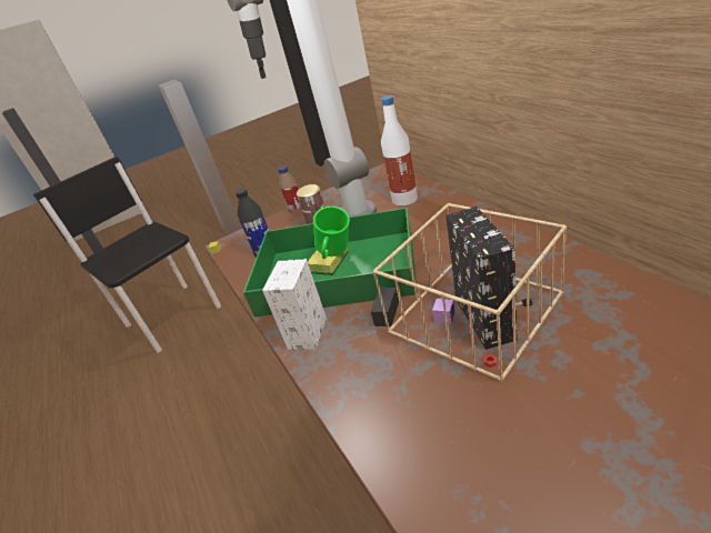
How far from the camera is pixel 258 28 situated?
142.2 cm

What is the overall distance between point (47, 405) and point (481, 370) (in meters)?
2.274

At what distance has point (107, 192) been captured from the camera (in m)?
2.358

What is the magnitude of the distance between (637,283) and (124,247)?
2290mm

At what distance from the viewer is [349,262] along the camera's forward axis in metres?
1.165

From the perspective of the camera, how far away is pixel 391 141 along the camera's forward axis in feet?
4.067

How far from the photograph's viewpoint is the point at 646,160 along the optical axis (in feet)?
2.668

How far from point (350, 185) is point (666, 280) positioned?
745 millimetres

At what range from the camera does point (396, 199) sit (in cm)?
134.5

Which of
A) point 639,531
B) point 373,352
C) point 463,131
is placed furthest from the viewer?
point 463,131

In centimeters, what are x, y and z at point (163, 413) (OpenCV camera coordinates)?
(-83.7, 64.3, 202.1)

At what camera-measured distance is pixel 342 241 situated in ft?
3.632

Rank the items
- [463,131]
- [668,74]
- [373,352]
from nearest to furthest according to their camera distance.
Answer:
[668,74]
[373,352]
[463,131]

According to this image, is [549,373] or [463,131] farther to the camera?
[463,131]

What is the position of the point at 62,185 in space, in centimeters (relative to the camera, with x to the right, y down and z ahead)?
(-139.6, -38.4, 220.6)

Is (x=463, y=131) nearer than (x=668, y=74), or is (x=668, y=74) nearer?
(x=668, y=74)

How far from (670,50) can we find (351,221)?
73.3cm

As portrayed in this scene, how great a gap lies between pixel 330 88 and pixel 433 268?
0.495m

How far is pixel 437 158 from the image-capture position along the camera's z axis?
1.357m

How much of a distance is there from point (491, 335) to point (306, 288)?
0.361m

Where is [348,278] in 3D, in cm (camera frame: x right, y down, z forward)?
(-1.6, 2.5, 99.4)

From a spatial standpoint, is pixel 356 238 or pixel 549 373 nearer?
pixel 549 373

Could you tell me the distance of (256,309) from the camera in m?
1.058
